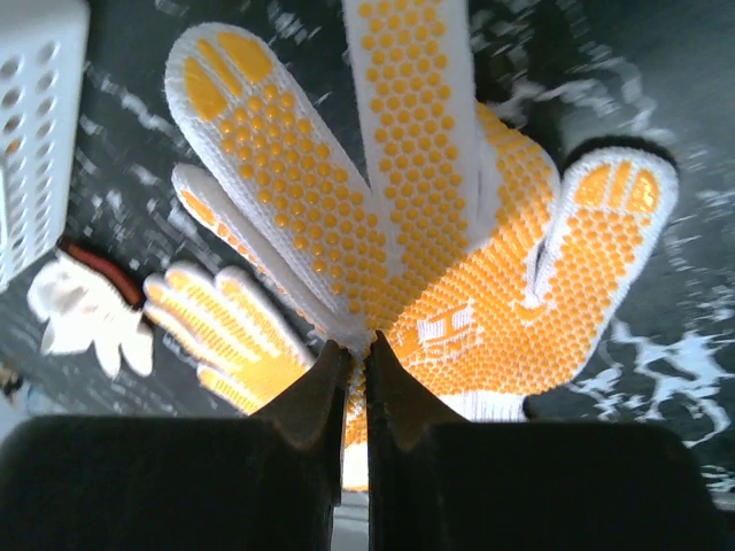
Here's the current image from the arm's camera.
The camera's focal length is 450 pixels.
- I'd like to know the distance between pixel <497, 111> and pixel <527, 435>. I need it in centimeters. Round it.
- About 13cm
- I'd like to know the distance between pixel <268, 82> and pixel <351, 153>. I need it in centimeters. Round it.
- About 7cm
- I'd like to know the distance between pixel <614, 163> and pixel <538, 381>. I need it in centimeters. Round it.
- About 9cm
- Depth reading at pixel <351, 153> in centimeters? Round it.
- About 17cm
